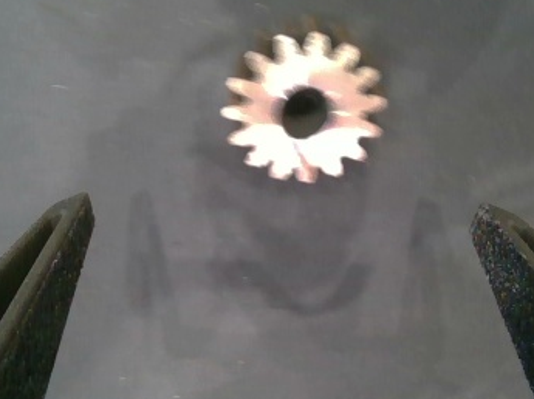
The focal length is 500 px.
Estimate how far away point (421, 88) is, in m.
0.154
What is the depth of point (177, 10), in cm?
14.3
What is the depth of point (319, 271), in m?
0.197
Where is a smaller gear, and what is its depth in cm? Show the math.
Location: (305, 109)
Edge pixels: (293, 173), (316, 33)
Span in pixels = √((316 - 293)² + (173 - 33)²) = 142 px
Actual span ≈ 4.0 cm
Distance from the camera = focal length · actual span / span in pixels = 500 · 4.0 / 142 = 14.1 cm
